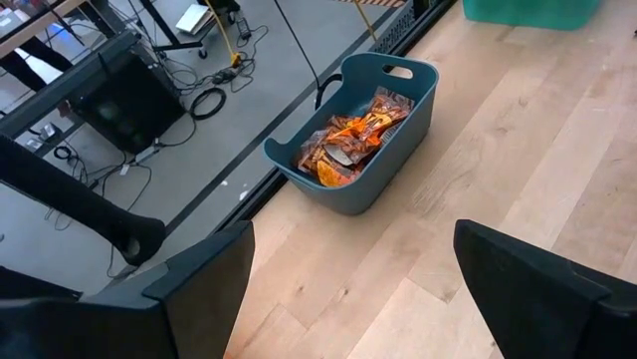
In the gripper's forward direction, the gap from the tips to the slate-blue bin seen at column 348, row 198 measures 8.7 inches.
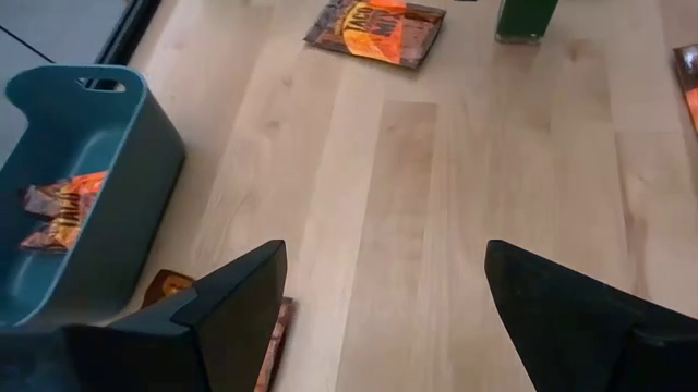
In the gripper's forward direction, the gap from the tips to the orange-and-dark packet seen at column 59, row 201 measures 7.6 inches.
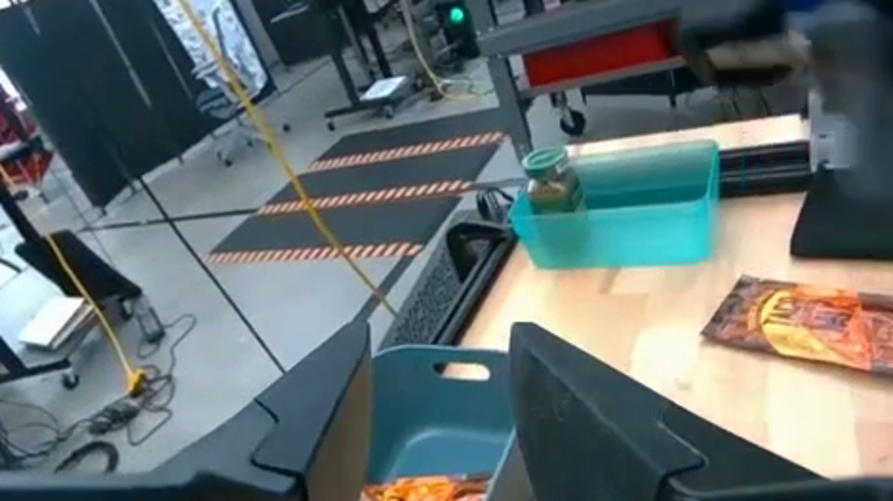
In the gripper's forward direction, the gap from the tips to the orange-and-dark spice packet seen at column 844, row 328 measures 11.1 inches.
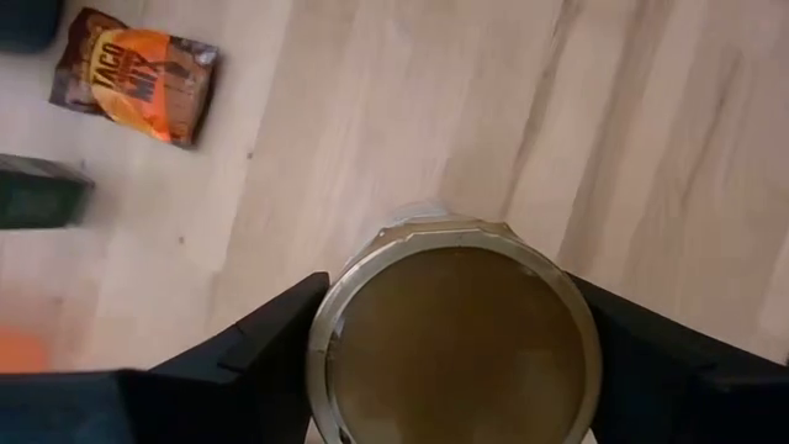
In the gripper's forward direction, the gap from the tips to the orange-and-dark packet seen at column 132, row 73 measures 8.4 inches.
